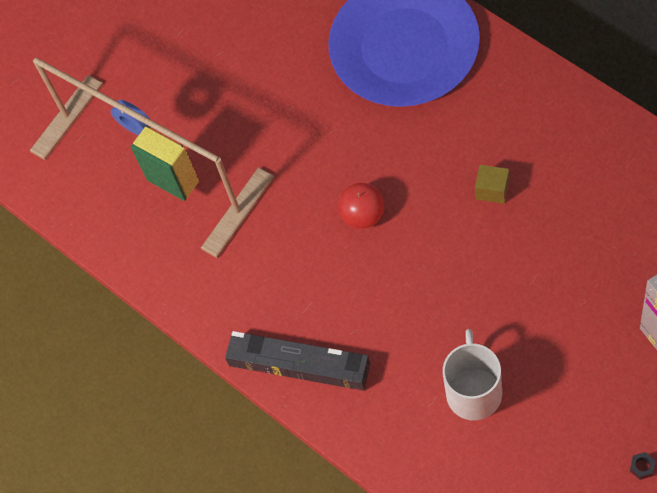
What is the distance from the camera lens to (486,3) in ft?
9.82

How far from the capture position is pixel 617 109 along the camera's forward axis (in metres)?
2.53

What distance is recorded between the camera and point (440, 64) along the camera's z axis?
2.59 meters

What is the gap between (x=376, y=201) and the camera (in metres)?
2.45

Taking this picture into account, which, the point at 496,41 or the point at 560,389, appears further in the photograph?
the point at 496,41

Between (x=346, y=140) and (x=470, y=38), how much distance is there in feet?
0.85

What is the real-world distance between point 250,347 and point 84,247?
33.5cm

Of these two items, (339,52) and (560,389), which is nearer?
(560,389)

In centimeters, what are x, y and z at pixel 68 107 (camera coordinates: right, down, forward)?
(-42.1, -22.6, 263.3)

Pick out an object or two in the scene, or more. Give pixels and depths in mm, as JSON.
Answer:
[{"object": "block", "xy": [492, 184], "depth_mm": 2455}, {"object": "mug", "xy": [472, 380], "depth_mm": 2371}]

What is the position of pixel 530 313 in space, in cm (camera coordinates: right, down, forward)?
(30.0, 9.9, 240.7)

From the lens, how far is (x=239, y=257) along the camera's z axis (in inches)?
98.44

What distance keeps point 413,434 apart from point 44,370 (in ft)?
4.00

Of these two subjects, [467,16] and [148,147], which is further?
[467,16]

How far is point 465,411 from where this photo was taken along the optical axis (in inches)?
91.27

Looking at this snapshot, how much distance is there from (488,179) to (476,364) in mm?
291

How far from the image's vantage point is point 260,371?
2417 mm

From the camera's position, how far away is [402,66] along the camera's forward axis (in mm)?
2600
